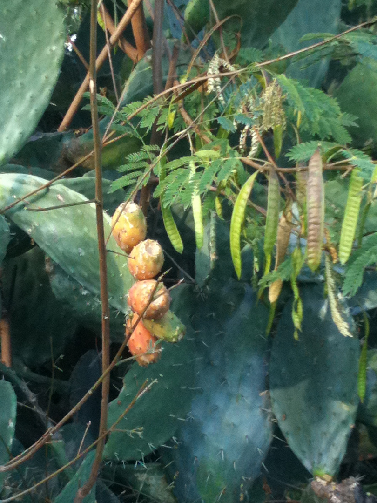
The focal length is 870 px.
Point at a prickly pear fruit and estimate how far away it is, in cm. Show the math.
Location: (129, 226)
Opposite edges: (128, 252), (129, 202)
Span in pixels = √((129 − 128)² + (252 − 202)²) = 50 px
Actual span ≈ 6.7 cm
Distance from the camera = focal length × actual span ÷ span in pixels = 870 × 6.7 ÷ 50 = 116.6 cm
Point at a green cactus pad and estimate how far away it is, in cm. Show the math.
Location: (314, 384)
Opposite edges: (308, 285), (320, 474)
Span in pixels = √((320 − 308)² + (474 − 285)²) = 189 px
Actual span ≈ 28.2 cm
Distance from the camera = focal length × actual span ÷ span in pixels = 870 × 28.2 ÷ 189 = 129.8 cm
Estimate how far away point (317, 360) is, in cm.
131.1
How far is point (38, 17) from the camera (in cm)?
130.0
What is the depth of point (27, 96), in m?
1.32
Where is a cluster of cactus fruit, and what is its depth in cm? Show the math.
Location: (144, 287)
Opposite edges: (131, 202), (152, 362)
Span in pixels = √((152 − 131)² + (362 − 202)²) = 161 px
Actual span ≈ 21.2 cm
Distance from the camera = focal length × actual span ÷ span in pixels = 870 × 21.2 ÷ 161 = 114.6 cm
